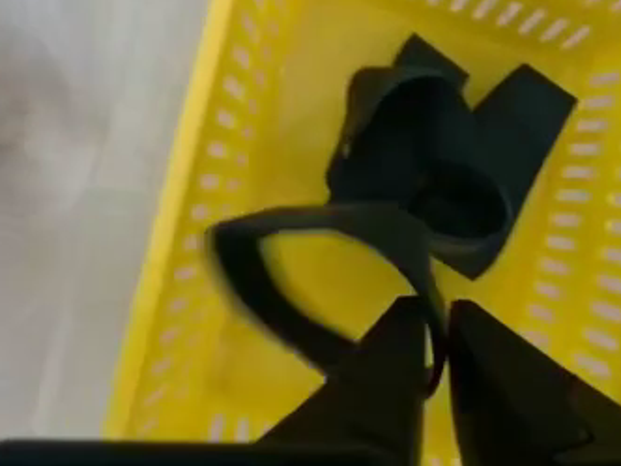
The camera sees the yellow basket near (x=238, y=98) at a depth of 13.8cm.
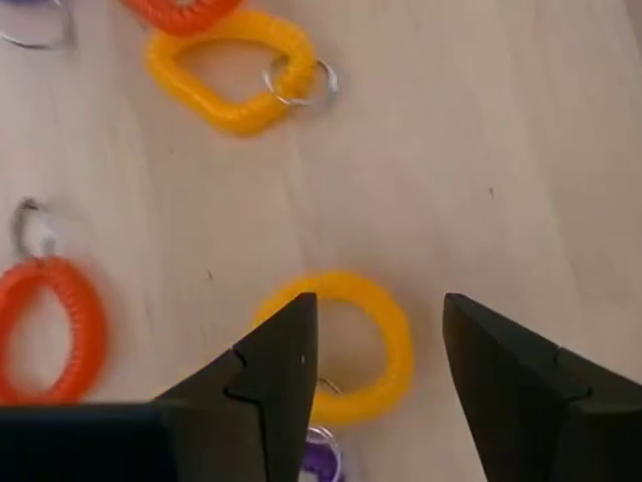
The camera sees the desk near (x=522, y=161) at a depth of 15.4cm.
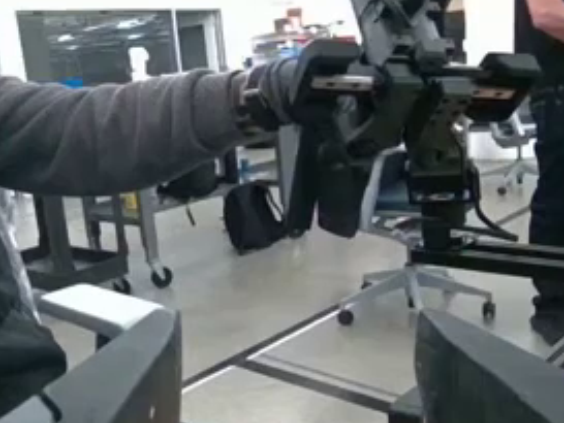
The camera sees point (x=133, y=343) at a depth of 8.9cm.
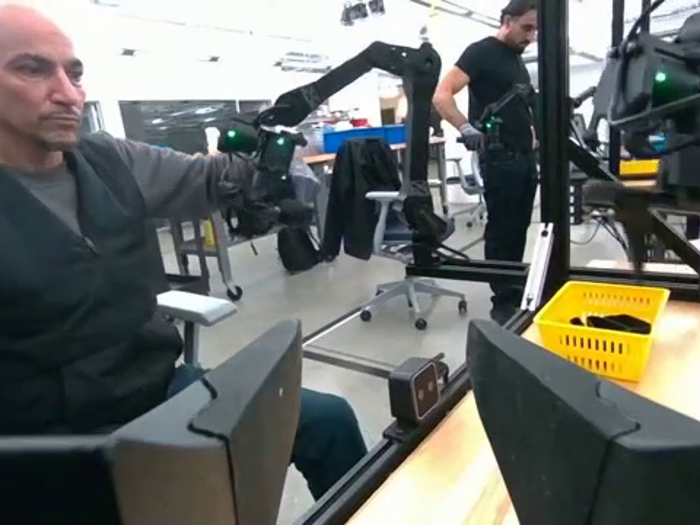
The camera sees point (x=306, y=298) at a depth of 360.7cm.
